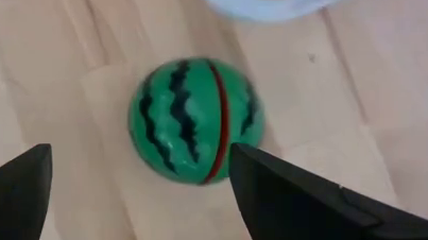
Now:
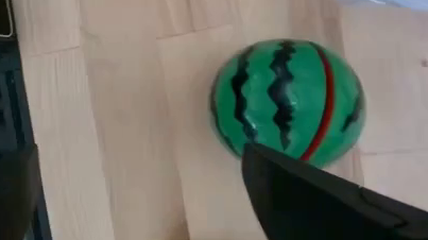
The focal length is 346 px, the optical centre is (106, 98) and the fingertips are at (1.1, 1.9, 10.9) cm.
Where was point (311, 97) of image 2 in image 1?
[208, 110]
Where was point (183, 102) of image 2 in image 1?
[111, 131]
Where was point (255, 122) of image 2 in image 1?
[169, 141]
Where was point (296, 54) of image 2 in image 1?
[190, 72]
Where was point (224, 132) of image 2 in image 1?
[144, 155]
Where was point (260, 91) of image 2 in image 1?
[165, 112]
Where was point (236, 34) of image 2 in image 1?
[148, 58]
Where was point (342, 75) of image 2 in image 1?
[233, 84]
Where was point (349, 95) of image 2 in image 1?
[244, 100]
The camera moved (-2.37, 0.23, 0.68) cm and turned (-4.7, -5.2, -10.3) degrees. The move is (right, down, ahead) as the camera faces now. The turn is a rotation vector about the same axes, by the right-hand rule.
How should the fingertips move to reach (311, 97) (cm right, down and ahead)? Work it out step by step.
Match in image 1: (208, 110)
Lens distortion: small
Corrected for the turn = (208, 110) rotated by (4.7, 5.2, 10.3) degrees = (241, 103)
Disparity in x = 241 - 311 = -70 px
Pixels from centre = 241 - 106 = 135 px
Depth = (focal length * move right - pixels from centre * move ahead) / disparity = (346 * (-2.37) - 135 * 0.68) / (-70) = (-820.02 - 91.8) / (-70) = -911.82 / (-70) = 13.0 cm
Right of the camera = (x - centre x) * depth / focal length = (311 - 106) * 13.0 / 346 = 7.7 cm
Down from the camera = (y - centre y) * depth / focal length = (97 - 98) * 13.0 / 346 = 0.0 cm
From the fingertips = (right, down, depth) - fingertips = (7.7, 0.0, 13.0) - (1.1, 1.9, 10.9) = (6.6, -1.9, 2.1) cm
Between the fingers? no
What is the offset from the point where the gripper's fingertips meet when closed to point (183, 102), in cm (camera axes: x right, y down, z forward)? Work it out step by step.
Match in image 1: (111, 131)
Lens distortion: small
Corrected for the turn = (111, 131) rotated by (4.7, 5.2, 10.3) degrees = (139, 106)
Disparity in x = 139 - 183 = -44 px
Pixels from centre = 139 - 106 = 33 px
Depth = (focal length * move right - pixels from centre * move ahead) / disparity = (346 * (-2.37) - 33 * 0.68) / (-44) = (-820.02 - 22.44) / (-44) = -842.46 / (-44) = 19.1 cm
Right of the camera = (x - centre x) * depth / focal length = (183 - 106) * 19.1 / 346 = 4.3 cm
Down from the camera = (y - centre y) * depth / focal length = (102 - 98) * 19.1 / 346 = 0.2 cm
From the fingertips = (right, down, depth) - fingertips = (4.3, 0.2, 19.1) - (1.1, 1.9, 10.9) = (3.2, -1.7, 8.2) cm
Between the fingers? no
